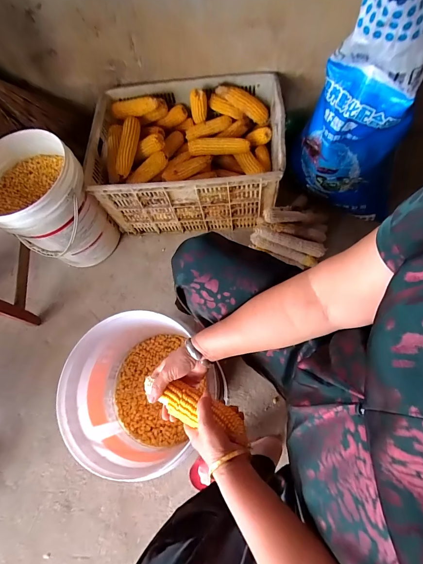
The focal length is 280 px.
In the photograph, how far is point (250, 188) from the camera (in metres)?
0.808

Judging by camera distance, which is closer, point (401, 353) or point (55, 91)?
point (401, 353)

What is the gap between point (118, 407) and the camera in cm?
74.1

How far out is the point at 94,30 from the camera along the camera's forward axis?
778 mm

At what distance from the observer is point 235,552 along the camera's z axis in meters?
0.438

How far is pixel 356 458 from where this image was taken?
27.7cm

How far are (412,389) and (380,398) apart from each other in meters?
0.028

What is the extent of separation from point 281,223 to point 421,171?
0.724 m

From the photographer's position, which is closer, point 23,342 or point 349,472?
point 349,472

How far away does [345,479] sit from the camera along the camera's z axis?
28.3cm

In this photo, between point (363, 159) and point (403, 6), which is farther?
point (363, 159)

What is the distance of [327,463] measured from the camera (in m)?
0.302

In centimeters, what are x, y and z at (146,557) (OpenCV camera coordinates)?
(-10.2, 43.2, 45.7)

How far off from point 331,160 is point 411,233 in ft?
2.071

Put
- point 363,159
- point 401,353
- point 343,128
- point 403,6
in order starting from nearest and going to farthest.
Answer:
point 401,353, point 403,6, point 343,128, point 363,159

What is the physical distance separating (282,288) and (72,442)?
485 millimetres

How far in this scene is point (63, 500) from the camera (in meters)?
0.799

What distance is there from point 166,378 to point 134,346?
0.342 m

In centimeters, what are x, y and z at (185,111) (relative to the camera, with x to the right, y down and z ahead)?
(-9.0, -58.9, 95.9)

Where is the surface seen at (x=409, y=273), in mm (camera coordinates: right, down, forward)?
(157, -7, 228)

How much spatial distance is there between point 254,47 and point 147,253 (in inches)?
29.23

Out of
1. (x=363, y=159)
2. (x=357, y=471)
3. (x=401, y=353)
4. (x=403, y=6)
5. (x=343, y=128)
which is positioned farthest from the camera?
(x=363, y=159)

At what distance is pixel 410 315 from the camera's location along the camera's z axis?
0.216 meters
